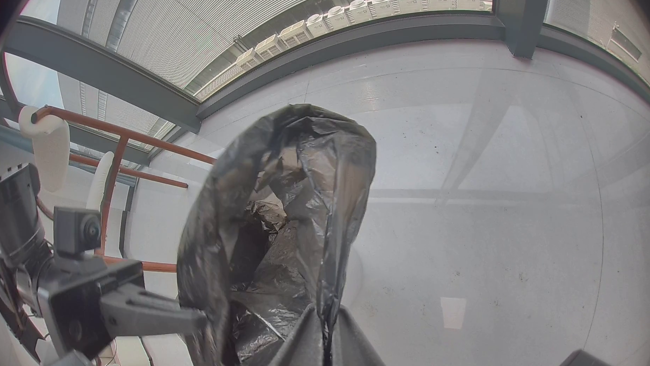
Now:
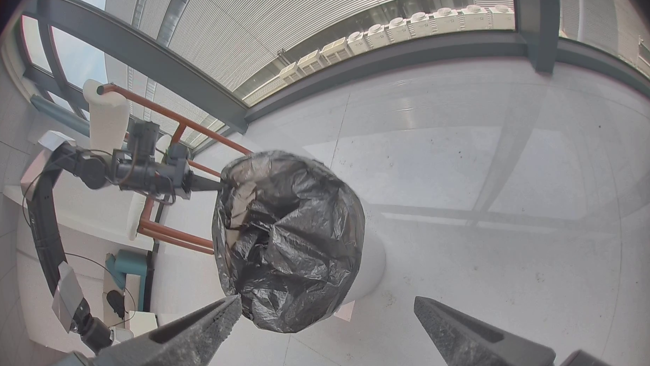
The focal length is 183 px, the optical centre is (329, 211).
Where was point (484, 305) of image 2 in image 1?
[469, 309]
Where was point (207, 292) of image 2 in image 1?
hidden
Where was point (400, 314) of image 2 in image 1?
[384, 324]
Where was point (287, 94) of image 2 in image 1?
[243, 84]
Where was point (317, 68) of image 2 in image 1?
[276, 53]
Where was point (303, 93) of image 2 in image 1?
[258, 82]
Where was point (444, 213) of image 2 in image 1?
[423, 216]
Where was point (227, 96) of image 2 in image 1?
[178, 95]
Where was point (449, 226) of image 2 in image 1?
[429, 230]
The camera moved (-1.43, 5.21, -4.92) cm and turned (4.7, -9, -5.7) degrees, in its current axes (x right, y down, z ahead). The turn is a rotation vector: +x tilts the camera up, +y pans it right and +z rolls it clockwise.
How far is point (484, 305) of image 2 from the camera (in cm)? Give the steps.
Same point in image 1: (469, 309)
Lens distortion: too large to triangulate
Depth by eye ≈ 25.2 cm
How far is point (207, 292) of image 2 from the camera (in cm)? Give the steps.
Same point in image 1: hidden, so can't triangulate
Depth by eye ≈ 80.2 cm
